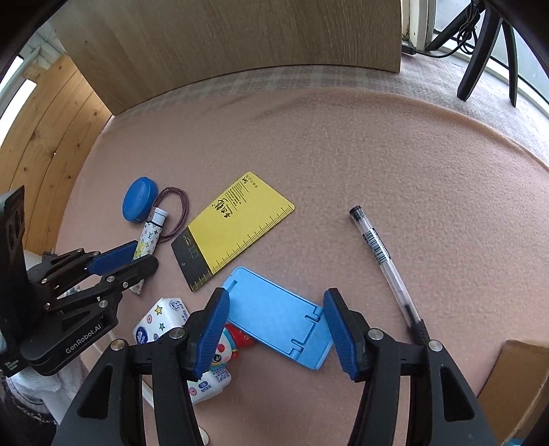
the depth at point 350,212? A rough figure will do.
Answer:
about 13 cm
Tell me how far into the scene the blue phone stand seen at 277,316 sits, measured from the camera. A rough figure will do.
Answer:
about 11 cm
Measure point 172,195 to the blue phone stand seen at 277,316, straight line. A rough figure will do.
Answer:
about 15 cm
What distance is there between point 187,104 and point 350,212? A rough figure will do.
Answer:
about 25 cm
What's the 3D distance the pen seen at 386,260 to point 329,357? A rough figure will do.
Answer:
about 7 cm
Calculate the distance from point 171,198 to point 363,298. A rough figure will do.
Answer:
about 18 cm
